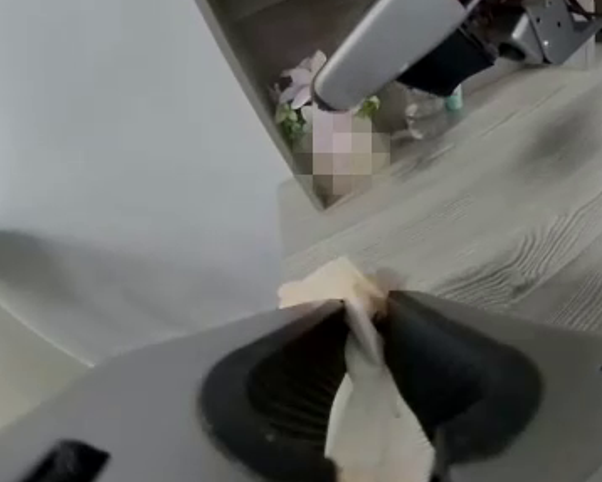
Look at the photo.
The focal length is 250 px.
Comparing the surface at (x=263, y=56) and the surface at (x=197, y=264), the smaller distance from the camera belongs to the surface at (x=263, y=56).
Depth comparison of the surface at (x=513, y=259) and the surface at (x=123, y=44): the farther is the surface at (x=123, y=44).
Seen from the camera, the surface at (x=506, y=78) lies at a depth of 327mm.
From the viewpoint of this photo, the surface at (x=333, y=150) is 282mm away.
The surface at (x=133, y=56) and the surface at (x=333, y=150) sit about 330mm from each other.
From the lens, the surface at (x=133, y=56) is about 281mm away.
